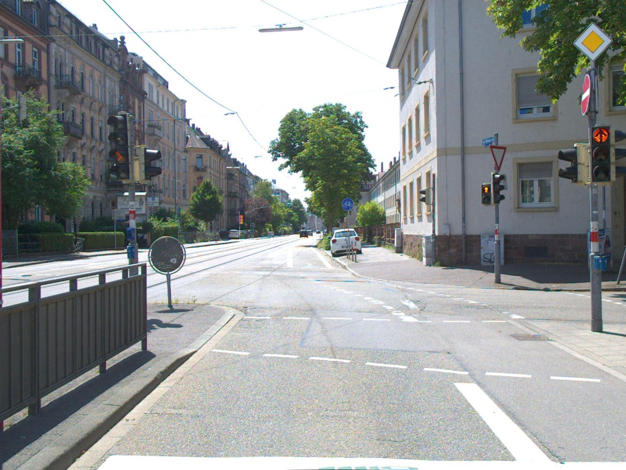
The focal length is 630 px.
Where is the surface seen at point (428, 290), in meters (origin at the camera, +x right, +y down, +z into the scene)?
(2.93, 1.34, 15.95)

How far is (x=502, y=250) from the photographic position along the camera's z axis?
72.2 ft

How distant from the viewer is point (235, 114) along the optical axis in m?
24.3

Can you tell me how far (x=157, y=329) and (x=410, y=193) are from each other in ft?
75.8

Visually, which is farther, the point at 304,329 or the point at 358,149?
the point at 358,149

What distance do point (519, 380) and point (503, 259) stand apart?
1609cm

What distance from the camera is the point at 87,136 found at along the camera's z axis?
2294 inches

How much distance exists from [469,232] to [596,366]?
52.0ft

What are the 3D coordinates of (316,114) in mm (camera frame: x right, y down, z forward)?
(333, -10911, 60157)

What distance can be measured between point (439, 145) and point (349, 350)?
16160mm

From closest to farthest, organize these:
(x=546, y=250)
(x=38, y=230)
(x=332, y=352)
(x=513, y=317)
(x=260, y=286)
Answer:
(x=332, y=352)
(x=513, y=317)
(x=260, y=286)
(x=546, y=250)
(x=38, y=230)

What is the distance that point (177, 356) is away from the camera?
24.1 ft

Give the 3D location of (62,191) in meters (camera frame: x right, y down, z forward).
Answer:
(-14.60, -2.39, 37.30)

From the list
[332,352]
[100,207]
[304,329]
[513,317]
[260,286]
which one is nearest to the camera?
[332,352]

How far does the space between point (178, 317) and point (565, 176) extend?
6.72 m

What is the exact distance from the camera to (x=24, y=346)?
4.64 meters

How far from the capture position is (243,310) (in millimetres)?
11831

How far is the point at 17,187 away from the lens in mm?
34620

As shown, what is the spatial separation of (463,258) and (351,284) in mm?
6474

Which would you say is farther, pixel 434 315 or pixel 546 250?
pixel 546 250

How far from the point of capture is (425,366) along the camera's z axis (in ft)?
24.3

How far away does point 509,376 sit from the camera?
22.2 ft

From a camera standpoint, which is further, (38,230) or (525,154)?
(38,230)
